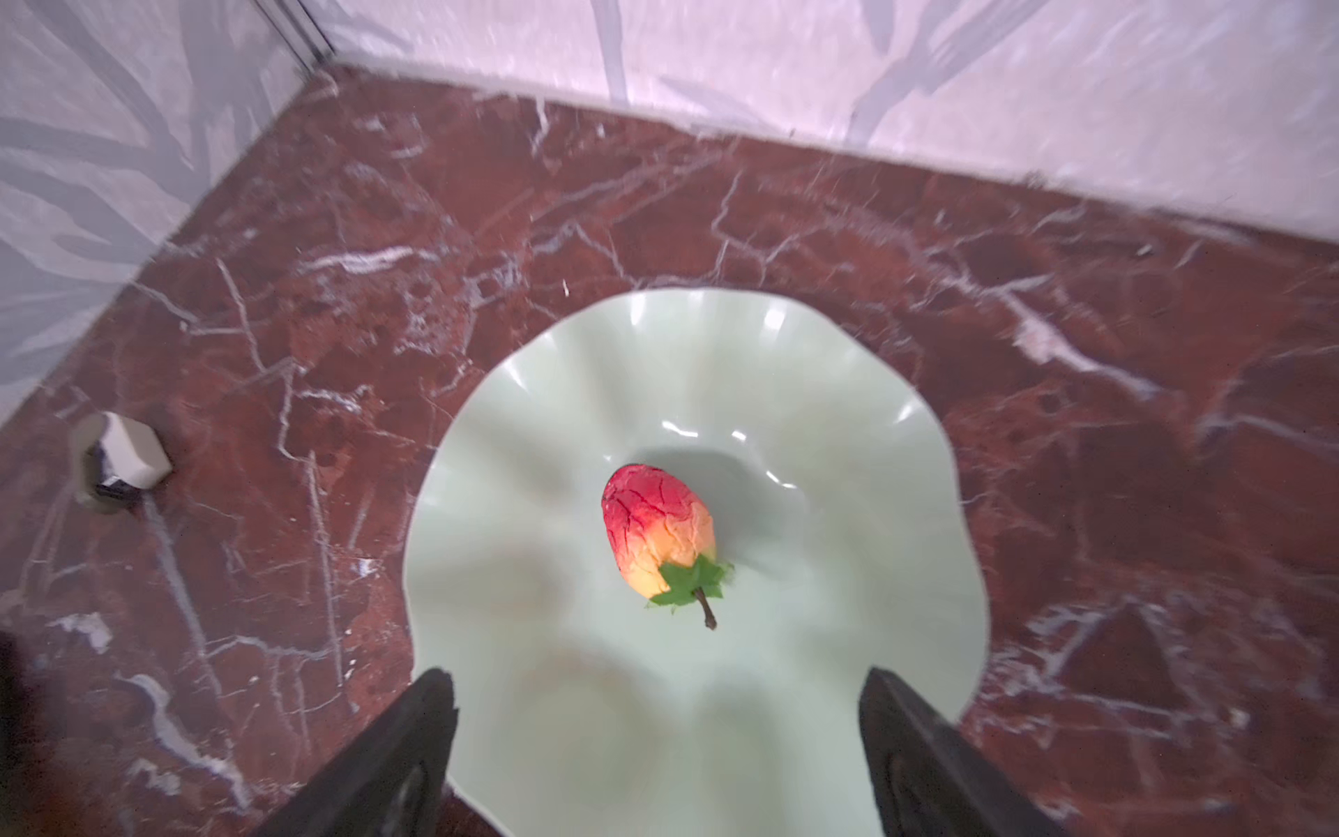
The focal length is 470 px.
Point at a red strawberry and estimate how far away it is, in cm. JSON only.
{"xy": [660, 532], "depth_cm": 20.2}
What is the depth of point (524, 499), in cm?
24.1
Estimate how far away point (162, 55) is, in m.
0.448
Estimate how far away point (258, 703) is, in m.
0.258
